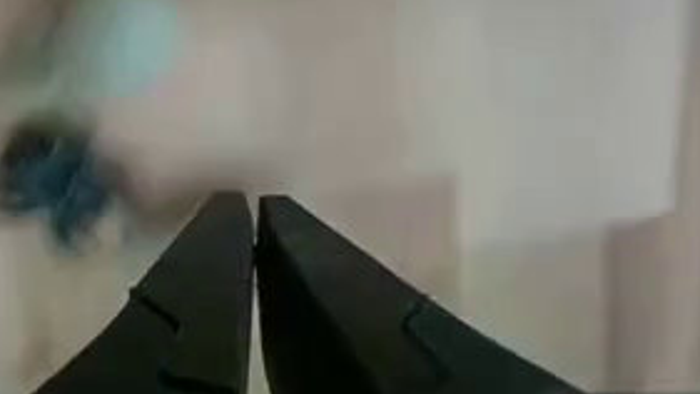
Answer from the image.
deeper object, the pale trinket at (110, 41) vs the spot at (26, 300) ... spot at (26, 300)
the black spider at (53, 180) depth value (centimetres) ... 14.2
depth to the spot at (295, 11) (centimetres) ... 13.9
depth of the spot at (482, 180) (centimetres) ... 16.6
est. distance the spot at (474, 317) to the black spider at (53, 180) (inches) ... 3.7
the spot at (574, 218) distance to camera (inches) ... 6.9
